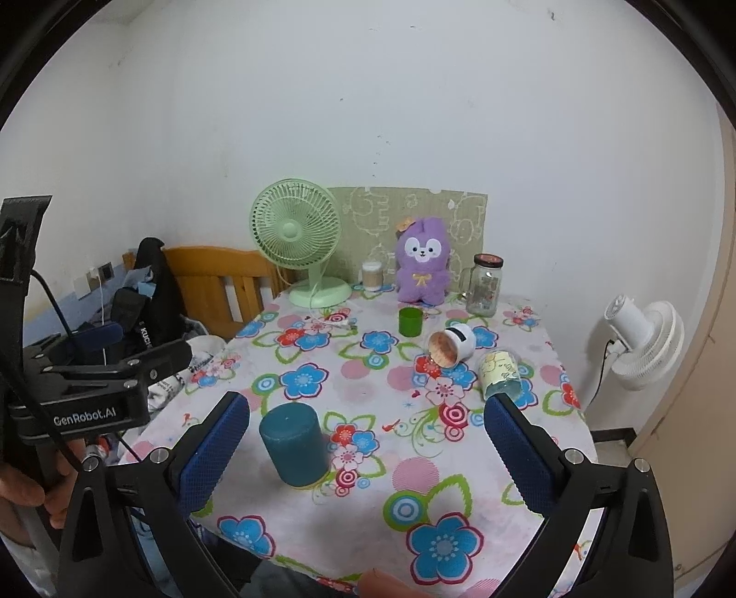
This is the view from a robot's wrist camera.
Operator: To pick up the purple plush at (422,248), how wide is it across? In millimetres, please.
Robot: Just about 129 millimetres.
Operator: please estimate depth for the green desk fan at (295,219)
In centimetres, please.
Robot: It's roughly 58.1 centimetres from the lens.
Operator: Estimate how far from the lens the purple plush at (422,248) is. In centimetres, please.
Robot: Somewhere near 68.5 centimetres.
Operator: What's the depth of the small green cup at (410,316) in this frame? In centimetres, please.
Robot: Its depth is about 61.3 centimetres.
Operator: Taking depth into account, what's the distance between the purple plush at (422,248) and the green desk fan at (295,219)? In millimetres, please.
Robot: Around 317 millimetres.
